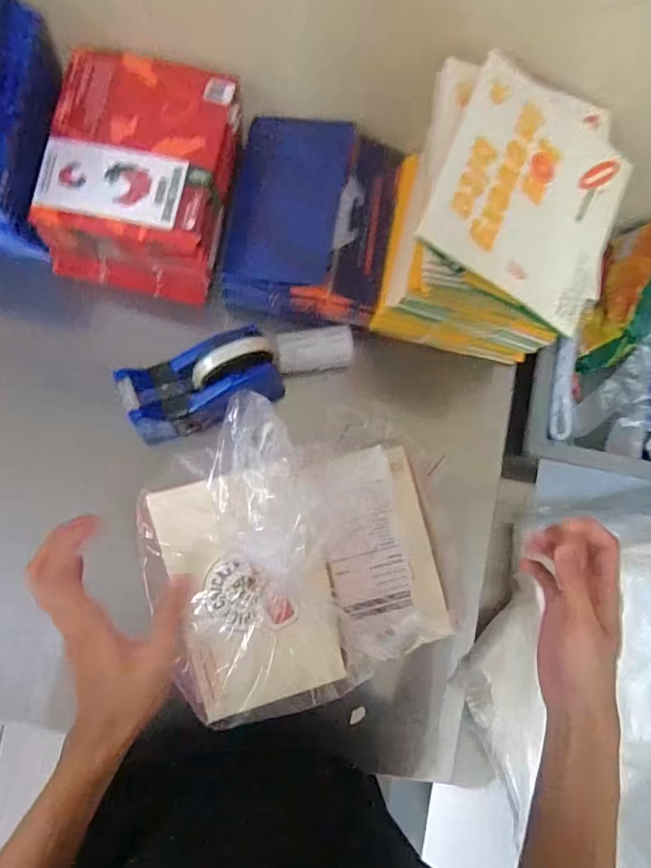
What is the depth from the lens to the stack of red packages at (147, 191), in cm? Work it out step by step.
Edge pixels: (158, 58), (110, 288)
Actual size across the view ≈ 23.7 cm
Size in the image = sqrt((158 - 110)^2 + (288 - 58)^2) = 235 px
Focal length ≈ 530 px
Distance = focal length * actual size / size in the image = 530 * 23.7 / 235 = 53.5 cm
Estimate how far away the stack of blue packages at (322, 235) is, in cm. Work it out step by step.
Edge pixels: (326, 120), (292, 320)
Actual size across the view ≈ 21.6 cm
Size in the image = sqrt((326 - 292)^2 + (320 - 120)^2) = 203 px
Distance = focal length * actual size / size in the image = 530 * 21.6 / 203 = 56.4 cm
